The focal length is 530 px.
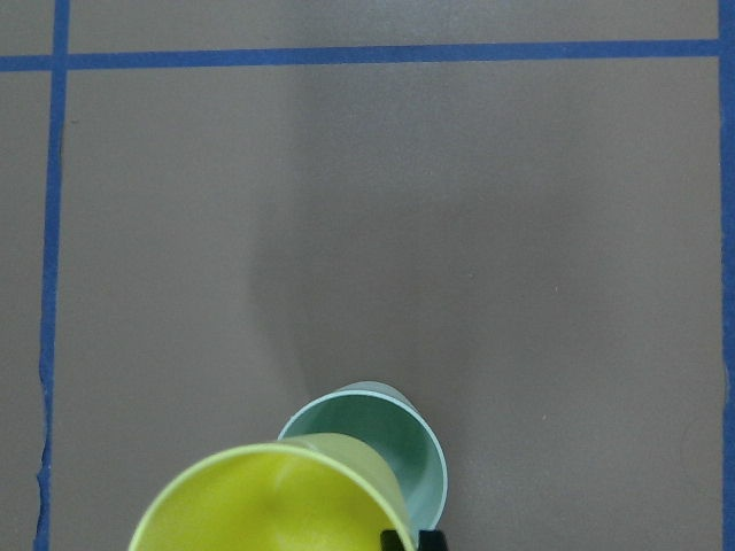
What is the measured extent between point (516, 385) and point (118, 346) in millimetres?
238

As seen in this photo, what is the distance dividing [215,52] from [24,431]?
0.26 m

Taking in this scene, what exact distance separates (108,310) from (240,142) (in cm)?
13.0

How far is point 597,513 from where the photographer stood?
0.30 meters

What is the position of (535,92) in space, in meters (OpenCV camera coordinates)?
(0.098, -0.106, 0.310)

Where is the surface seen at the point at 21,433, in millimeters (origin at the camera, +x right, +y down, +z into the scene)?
(-213, 99, 325)

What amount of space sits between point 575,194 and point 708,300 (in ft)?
0.31

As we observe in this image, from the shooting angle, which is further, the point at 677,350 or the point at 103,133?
the point at 103,133

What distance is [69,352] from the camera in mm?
324

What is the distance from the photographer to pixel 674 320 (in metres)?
0.30

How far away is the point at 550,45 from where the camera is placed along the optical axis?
31.0cm

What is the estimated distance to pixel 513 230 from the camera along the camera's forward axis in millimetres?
308

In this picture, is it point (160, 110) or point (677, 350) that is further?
point (160, 110)

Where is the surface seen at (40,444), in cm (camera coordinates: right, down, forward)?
(-20.1, 10.5, 32.4)

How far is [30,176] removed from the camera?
0.33 meters

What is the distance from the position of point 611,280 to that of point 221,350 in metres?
0.23

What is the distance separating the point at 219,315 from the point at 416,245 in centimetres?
12.5

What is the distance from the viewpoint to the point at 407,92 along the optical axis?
315mm

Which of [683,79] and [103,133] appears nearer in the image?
[683,79]

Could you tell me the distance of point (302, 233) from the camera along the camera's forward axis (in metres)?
0.32

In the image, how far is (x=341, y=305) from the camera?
314 mm
